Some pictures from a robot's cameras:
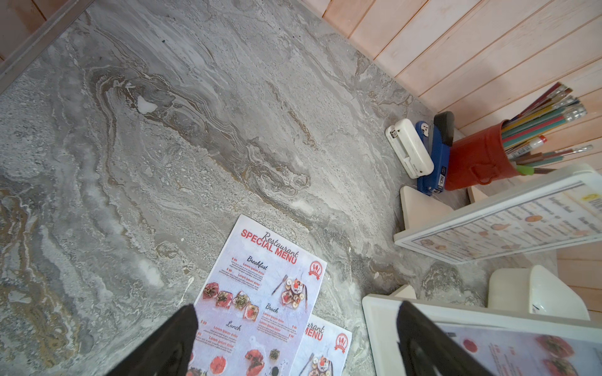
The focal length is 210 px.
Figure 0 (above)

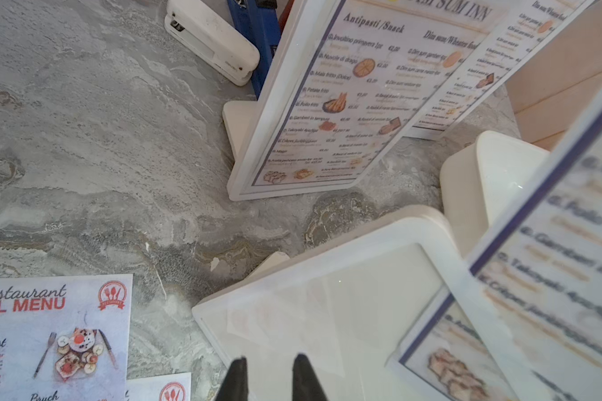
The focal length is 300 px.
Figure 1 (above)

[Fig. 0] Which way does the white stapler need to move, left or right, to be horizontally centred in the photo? Left
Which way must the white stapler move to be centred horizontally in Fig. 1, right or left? Right
